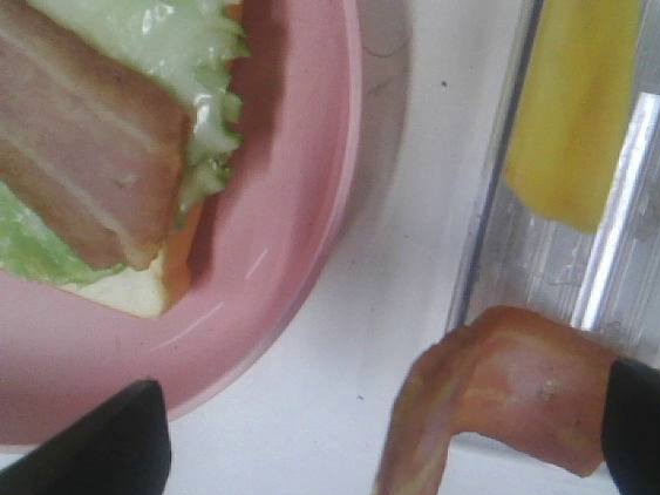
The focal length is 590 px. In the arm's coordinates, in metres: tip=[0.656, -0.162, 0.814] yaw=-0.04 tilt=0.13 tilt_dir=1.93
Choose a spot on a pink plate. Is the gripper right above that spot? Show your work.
Pink plate: pixel (72, 351)
Where the gripper would land: (376, 412)
Gap right in the picture ≈ -0.096 m
Gap up in the picture ≈ -0.015 m, ignoring height (the point only appears above the landing spot because of the viewpoint)
Picture right, in the arm's axes = (cos(yaw), sin(yaw)) = (cos(-0.04), sin(-0.04)) = (0.999, -0.040)
Picture up, in the arm's axes = (-sin(yaw), cos(yaw)) = (0.040, 0.999)
Move = gap right * picture right + gap up * picture up = -0.096 * (0.999, -0.040) + (-0.015) * (0.040, 0.999) = (-0.097, -0.011) m
Target = tip + move = (0.656, -0.162) + (-0.097, -0.011) = (0.559, -0.173) m
Distance to move = sqrt((-0.097)^2 + (-0.011)^2) = 0.098 m
Lined up (within 0.02 m)? 0.098 >= 0.02, so no
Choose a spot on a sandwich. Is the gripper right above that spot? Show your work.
Sandwich: pixel (121, 108)
Where the gripper would land: (376, 412)
Gap right in the picture ≈ -0.063 m
Gap up in the picture ≈ 0.060 m
Picture right, in the arm's axes = (cos(yaw), sin(yaw)) = (cos(-0.04), sin(-0.04)) = (0.999, -0.040)
Picture up, in the arm's axes = (-sin(yaw), cos(yaw)) = (0.040, 0.999)
Move = gap right * picture right + gap up * picture up = -0.063 * (0.999, -0.040) + 0.060 * (0.040, 0.999) = (-0.061, 0.062) m
Target = tip + move = (0.656, -0.162) + (-0.061, 0.062) = (0.595, -0.100) m
Distance to move = sqrt((-0.061)^2 + 0.062^2) = 0.087 m
Lined up (within 0.02 m)? 0.087 >= 0.02, so no
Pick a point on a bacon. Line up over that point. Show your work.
Bacon: pixel (92, 135)
Where the gripper would land: (376, 412)
Gap right in the picture ≈ -0.072 m
Gap up in the picture ≈ 0.053 m
Picture right, in the arm's axes = (cos(yaw), sin(yaw)) = (cos(-0.04), sin(-0.04)) = (0.999, -0.040)
Picture up, in the arm's axes = (-sin(yaw), cos(yaw)) = (0.040, 0.999)
Move = gap right * picture right + gap up * picture up = -0.072 * (0.999, -0.040) + 0.053 * (0.040, 0.999) = (-0.070, 0.056) m
Target = tip + move = (0.656, -0.162) + (-0.070, 0.056) = (0.586, -0.106) m
Distance to move = sqrt((-0.070)^2 + 0.056^2) = 0.090 m
Already lined up (within 0.02 m)? 0.090 >= 0.02, so no
